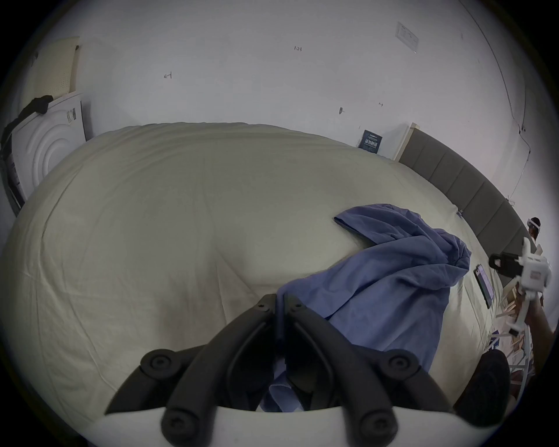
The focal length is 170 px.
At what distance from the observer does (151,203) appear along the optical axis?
219 mm

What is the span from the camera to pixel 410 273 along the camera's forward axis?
177 mm

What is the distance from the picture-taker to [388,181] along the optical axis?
527 mm

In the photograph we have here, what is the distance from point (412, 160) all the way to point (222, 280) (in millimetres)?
1294

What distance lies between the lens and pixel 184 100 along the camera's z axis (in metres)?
0.61

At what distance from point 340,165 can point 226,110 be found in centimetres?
65.4

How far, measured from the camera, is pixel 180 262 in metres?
0.17

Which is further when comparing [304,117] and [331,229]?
[304,117]

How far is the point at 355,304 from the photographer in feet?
0.49

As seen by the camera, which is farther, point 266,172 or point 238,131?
point 238,131

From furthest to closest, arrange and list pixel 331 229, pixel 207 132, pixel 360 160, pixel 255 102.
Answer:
1. pixel 255 102
2. pixel 360 160
3. pixel 207 132
4. pixel 331 229

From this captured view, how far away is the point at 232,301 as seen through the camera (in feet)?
0.51

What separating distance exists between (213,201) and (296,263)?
16.2cm

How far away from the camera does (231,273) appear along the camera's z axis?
0.579 ft

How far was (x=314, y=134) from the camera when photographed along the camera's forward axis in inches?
31.56

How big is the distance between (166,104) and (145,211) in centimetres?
82.1

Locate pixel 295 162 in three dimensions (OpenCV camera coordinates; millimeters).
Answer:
(43, -167, 426)

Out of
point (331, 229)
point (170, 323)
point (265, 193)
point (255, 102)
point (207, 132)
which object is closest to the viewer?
point (170, 323)

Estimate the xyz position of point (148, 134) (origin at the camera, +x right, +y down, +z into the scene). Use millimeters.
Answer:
(-515, -352, 447)

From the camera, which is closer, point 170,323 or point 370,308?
point 170,323

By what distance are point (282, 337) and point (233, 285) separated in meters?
0.10

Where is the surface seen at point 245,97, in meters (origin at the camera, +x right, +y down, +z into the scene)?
(-0.176, -0.648, 0.672)
